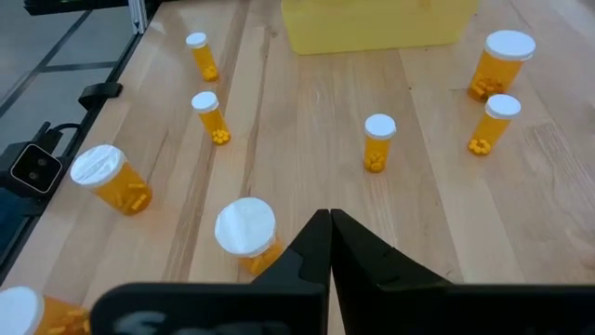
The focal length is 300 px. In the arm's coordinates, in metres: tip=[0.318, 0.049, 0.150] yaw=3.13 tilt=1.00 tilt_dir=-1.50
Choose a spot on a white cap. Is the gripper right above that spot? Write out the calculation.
White cap: pixel (244, 223)
Where the gripper would land: (340, 311)
Gap right in the picture ~ -0.064 m
Gap up in the picture ~ 0.047 m
Picture right, in the arm's axes = (cos(yaw), sin(yaw)) = (cos(3.13), sin(3.13)) = (-1.000, 0.012)
Picture up, in the arm's axes = (-sin(yaw), cos(yaw)) = (-0.012, -1.000)
Move = gap right * picture right + gap up * picture up = -0.064 * (-1.000, 0.012) + 0.047 * (-0.012, -1.000) = (0.063, -0.048) m
Target = tip + move = (0.318, 0.049) + (0.063, -0.048) = (0.381, 0.001) m
Distance to move = sqrt(0.063**2 + (-0.048)**2) = 0.079 m
Lined up (within 0.02 m)? 0.079 >= 0.02, so no
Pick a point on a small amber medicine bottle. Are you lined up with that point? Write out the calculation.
Small amber medicine bottle: pixel (509, 49)
Where the gripper would land: (340, 311)
Gap right in the picture ~ 0.186 m
Gap up in the picture ~ 0.222 m
Picture right, in the arm's axes = (cos(yaw), sin(yaw)) = (cos(3.13), sin(3.13)) = (-1.000, 0.012)
Picture up, in the arm's axes = (-sin(yaw), cos(yaw)) = (-0.012, -1.000)
Move = gap right * picture right + gap up * picture up = 0.186 * (-1.000, 0.012) + 0.222 * (-0.012, -1.000) = (-0.189, -0.220) m
Target = tip + move = (0.318, 0.049) + (-0.189, -0.220) = (0.129, -0.171) m
Distance to move = sqrt((-0.189)**2 + (-0.220)**2) = 0.290 m
Lined up (within 0.02 m)? 0.290 >= 0.02, so no
